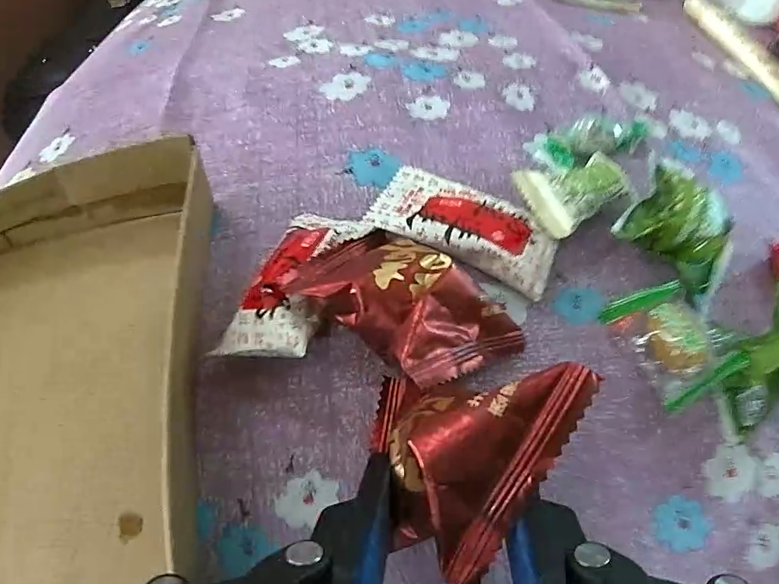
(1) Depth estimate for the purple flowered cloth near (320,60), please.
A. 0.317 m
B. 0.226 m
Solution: B
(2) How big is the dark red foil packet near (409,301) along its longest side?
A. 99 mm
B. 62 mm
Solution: B
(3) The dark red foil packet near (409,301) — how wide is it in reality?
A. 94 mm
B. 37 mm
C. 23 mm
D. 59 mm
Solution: B
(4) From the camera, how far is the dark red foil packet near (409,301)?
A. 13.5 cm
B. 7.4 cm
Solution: A
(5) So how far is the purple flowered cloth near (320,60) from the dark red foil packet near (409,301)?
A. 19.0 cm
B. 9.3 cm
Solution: A
